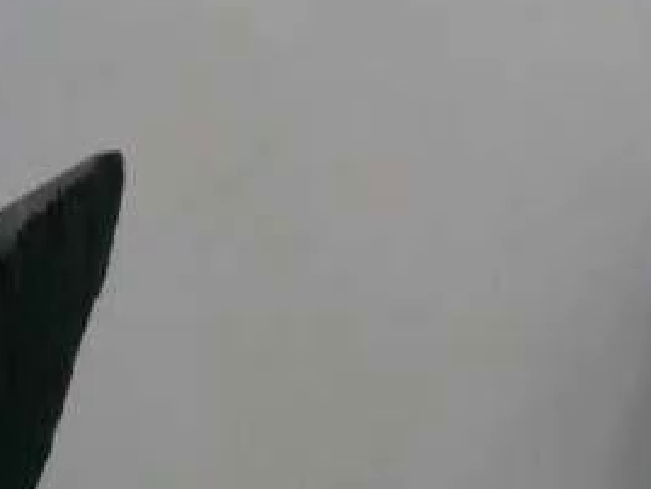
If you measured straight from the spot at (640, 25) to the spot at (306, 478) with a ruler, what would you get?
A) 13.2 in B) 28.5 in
A)
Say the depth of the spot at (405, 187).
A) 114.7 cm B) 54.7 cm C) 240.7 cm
B)
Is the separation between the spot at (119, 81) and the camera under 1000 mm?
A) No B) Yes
B)
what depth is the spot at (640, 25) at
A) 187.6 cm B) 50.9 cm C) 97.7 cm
B)
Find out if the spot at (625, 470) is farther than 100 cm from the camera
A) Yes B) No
B)
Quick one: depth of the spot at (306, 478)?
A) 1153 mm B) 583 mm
B)
